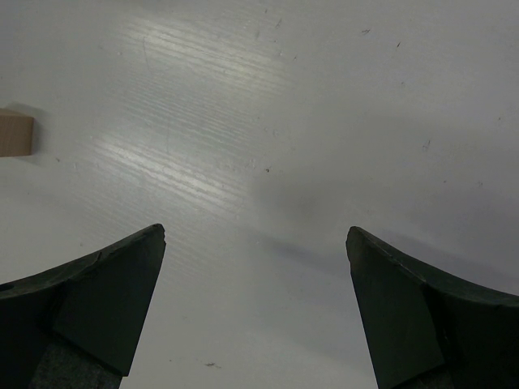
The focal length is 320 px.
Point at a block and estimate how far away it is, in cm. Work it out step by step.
Pixel: (15, 123)
Edges: (17, 112), (17, 156)
Size in the image = 156 - 112 = 44 px
Actual size: about 3.2 cm
Depth = focal length * actual size / size in the image = 320 * 3.2 / 44 = 23.3 cm
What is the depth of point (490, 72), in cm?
17.0
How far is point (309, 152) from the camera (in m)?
0.198
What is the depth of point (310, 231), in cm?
20.7
